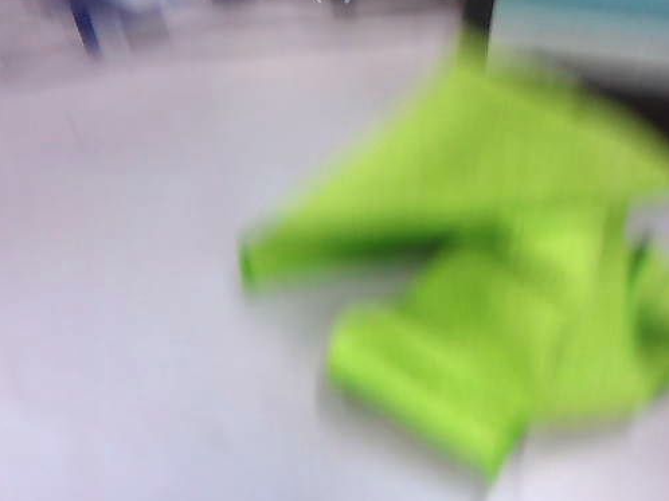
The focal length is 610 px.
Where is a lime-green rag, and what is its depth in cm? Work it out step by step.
Pixel: (540, 317)
Edge pixels: (385, 129), (633, 410)
Size in pixels = sqrt((633 - 385)^2 + (410 - 129)^2) = 375 px
True size: about 13.9 cm
Distance from the camera = focal length * true size / size in pixels = 610 * 13.9 / 375 = 22.6 cm
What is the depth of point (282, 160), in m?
0.37
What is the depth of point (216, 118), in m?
0.40
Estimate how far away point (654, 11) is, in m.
0.34
